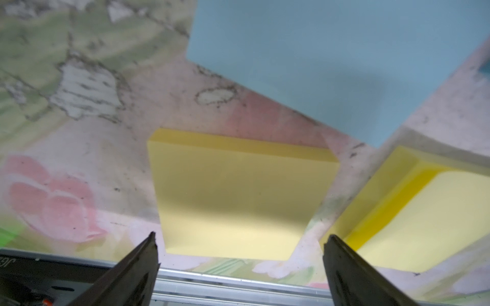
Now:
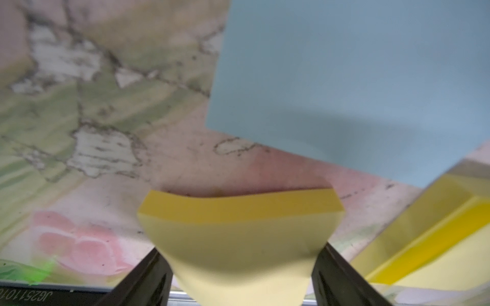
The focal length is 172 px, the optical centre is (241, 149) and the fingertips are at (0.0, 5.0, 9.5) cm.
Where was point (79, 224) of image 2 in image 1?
[54, 174]
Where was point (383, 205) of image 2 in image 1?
[348, 176]
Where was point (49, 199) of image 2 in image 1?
[26, 140]
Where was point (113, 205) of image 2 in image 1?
[92, 154]
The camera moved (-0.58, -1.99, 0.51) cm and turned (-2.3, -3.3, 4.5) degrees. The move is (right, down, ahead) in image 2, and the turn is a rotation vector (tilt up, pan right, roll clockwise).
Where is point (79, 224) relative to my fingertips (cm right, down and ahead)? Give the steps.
Same point in image 1: (54, 174)
Lens distortion: small, but non-square pixels can throw off triangulation
Depth ~ 8.6 cm
Right of the camera ~ -8.1 cm
Down from the camera ~ 3.5 cm
Offset = (right, down, depth) - fingertips = (-8.1, 3.5, 8.6) - (0.0, 5.0, 9.5) = (-8.1, -1.5, -0.9) cm
Between the fingers? no
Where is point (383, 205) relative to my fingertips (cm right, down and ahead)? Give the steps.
Same point in image 1: (348, 176)
Lens distortion: small
Corrected for the turn = (348, 176) rotated by (2.3, 3.3, -4.5) degrees = (363, 161)
Disparity in y = 161 - 205 = -44 px
Pixels from centre = 161 - 149 = 12 px
Depth = (focal length * move down - pixels from centre * move ahead) / disparity = (172 * (-1.99) - 12 * 0.51) / (-44) = (-342.28 - 6.12) / (-44) = -348.4 / (-44) = 7.9 cm
Right of the camera ~ 6.5 cm
Down from the camera ~ 2.4 cm
Offset = (right, down, depth) - fingertips = (6.5, 2.4, 7.9) - (0.0, 5.0, 9.5) = (6.5, -2.6, -1.6) cm
Between the fingers? no
